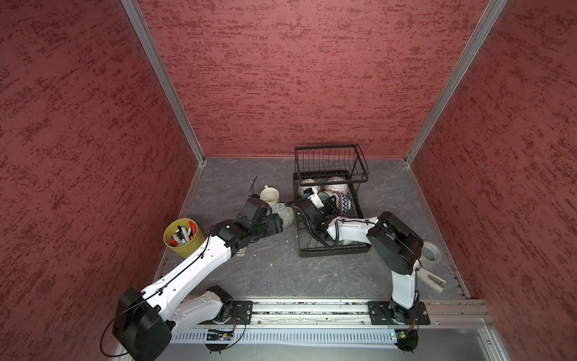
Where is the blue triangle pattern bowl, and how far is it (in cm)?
(340, 189), 102.6 cm
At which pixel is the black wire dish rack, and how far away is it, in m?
(325, 164), 0.940 m
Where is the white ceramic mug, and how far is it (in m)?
(270, 195), 0.999 m
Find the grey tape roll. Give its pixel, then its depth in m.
(428, 250), 0.903 m
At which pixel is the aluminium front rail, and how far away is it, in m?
(464, 313), 0.767 m
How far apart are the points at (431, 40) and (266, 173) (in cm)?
89.9
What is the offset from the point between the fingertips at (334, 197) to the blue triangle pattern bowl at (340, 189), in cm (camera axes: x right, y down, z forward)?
4.5, -3.1, 10.0
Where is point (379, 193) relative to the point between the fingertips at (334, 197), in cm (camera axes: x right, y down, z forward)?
25.7, -0.7, 16.8
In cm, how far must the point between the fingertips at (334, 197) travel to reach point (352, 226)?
32.1
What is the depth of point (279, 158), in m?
1.259
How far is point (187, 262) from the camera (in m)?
0.472
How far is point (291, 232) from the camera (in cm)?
95.3
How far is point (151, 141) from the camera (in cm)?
84.3
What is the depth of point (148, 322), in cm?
37.7
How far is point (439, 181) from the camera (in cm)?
102.2
